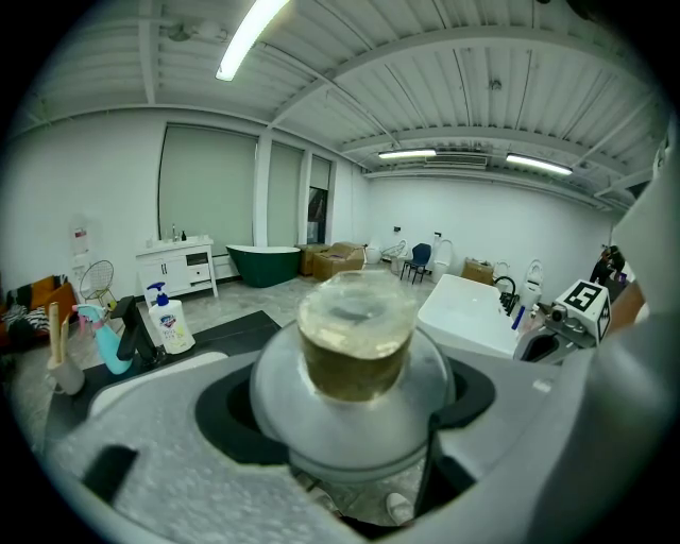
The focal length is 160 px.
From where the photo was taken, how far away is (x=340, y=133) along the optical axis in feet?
8.614

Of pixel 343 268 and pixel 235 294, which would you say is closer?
pixel 235 294

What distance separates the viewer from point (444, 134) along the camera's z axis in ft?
6.082

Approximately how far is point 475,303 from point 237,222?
3.667m

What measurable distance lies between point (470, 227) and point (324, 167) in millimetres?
3748

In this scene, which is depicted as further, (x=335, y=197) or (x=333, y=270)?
(x=335, y=197)

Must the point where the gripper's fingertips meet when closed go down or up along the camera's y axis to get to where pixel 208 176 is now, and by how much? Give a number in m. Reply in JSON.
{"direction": "up", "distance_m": 1.498}

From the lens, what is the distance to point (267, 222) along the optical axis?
9.304ft

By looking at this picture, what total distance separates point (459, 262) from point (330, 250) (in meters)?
3.095

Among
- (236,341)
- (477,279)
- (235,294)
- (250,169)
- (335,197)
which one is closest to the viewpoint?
(236,341)

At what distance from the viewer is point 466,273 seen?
2741mm

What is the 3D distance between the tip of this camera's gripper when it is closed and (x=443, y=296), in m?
1.835

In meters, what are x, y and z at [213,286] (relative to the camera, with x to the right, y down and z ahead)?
(-1.803, 0.242, 1.848)

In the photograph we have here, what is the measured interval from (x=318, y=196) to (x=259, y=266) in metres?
2.393

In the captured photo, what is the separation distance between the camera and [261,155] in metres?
2.273

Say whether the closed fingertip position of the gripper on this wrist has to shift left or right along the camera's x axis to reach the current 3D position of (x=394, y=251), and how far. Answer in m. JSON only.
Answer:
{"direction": "right", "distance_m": 1.230}

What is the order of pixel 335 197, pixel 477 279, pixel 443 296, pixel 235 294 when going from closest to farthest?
1. pixel 443 296
2. pixel 235 294
3. pixel 477 279
4. pixel 335 197

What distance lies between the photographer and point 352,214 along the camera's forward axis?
170.45 inches

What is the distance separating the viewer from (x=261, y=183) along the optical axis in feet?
8.033

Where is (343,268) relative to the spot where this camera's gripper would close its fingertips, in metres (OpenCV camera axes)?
(-0.009, -0.063, 2.651)

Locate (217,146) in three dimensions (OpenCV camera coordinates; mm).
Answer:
(-2025, -1970, 1782)

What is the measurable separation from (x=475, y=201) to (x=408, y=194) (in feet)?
5.528

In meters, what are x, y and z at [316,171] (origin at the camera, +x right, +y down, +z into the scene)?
(-0.642, -2.259, 3.359)

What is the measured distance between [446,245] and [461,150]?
209.3cm

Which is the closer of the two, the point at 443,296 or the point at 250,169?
the point at 443,296

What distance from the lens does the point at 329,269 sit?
104.20 inches

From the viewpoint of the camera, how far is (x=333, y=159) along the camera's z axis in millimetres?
3395
